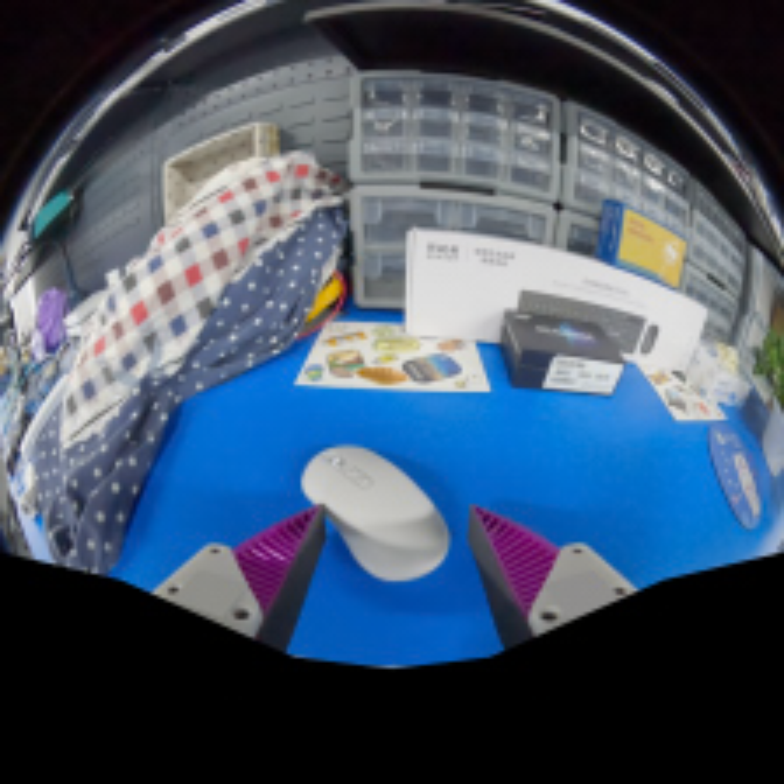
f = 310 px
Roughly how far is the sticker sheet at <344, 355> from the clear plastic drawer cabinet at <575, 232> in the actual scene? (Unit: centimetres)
36.3 centimetres
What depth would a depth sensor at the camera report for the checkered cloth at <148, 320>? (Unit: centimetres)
22.9 centimetres
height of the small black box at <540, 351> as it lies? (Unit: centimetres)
5.4 centimetres
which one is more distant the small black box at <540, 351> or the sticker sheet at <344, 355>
the sticker sheet
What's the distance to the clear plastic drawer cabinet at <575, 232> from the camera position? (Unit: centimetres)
32.8 centimetres
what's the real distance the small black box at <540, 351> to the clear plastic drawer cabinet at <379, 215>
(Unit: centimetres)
26.7 centimetres
